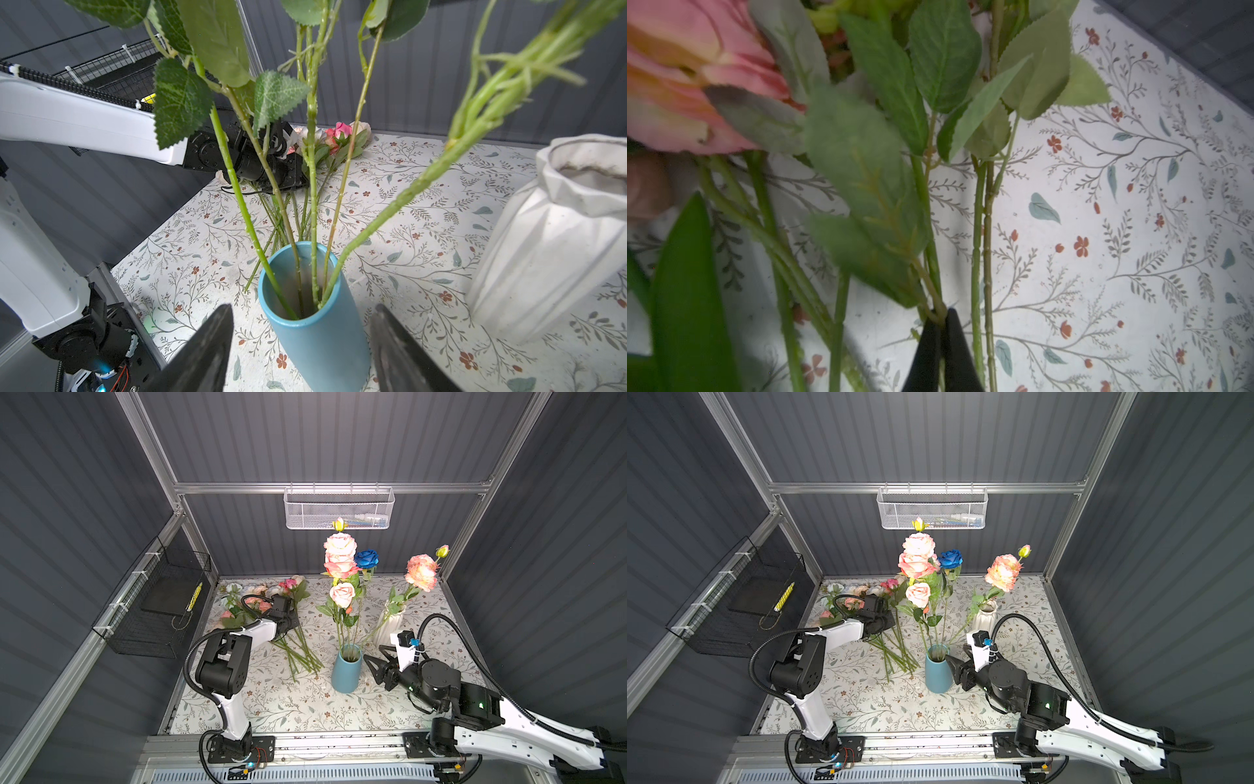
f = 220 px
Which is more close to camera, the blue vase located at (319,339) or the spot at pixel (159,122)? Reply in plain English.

Between the blue vase located at (319,339) and the spot at pixel (159,122), the one that comes first in depth is the spot at pixel (159,122).

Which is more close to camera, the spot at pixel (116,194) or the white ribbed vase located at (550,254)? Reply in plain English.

Between the spot at pixel (116,194) and the white ribbed vase located at (550,254), the one that comes first in depth is the white ribbed vase located at (550,254).

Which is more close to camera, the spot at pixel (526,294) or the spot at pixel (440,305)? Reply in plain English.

Between the spot at pixel (526,294) and the spot at pixel (440,305), the one that comes first in depth is the spot at pixel (526,294).

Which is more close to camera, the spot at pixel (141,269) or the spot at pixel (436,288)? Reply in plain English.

Between the spot at pixel (141,269) and the spot at pixel (436,288), the one that comes first in depth is the spot at pixel (436,288).

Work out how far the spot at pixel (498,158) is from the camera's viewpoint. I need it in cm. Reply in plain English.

In this image, the depth of the spot at pixel (498,158) is roughly 48.4 centimeters.

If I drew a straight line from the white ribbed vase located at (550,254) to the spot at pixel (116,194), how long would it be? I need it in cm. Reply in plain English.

In the real scene, the white ribbed vase located at (550,254) and the spot at pixel (116,194) are separated by 83.5 centimeters, point to point.

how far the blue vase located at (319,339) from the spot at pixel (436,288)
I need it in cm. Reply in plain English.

The straight-line distance between the blue vase located at (319,339) and the spot at pixel (436,288) is 26.6 centimeters.

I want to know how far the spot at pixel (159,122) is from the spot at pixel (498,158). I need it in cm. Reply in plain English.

The spot at pixel (159,122) and the spot at pixel (498,158) are 63.0 centimeters apart.

